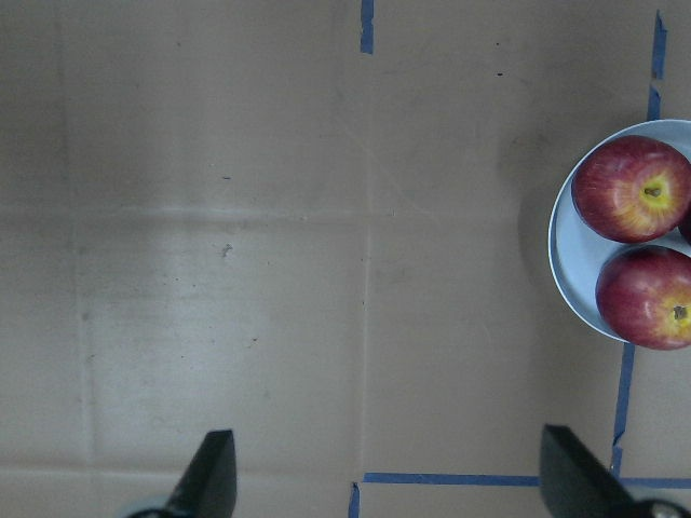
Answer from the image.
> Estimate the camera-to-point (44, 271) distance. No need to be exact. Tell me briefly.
Its depth is about 43 cm.
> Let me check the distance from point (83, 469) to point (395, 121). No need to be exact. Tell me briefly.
Roughly 42 cm in a straight line.
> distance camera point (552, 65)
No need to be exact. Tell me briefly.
Estimated at 40 cm.
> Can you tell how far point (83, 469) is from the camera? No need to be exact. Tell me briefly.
About 46 cm.
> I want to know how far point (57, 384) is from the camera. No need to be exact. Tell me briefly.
Around 45 cm.
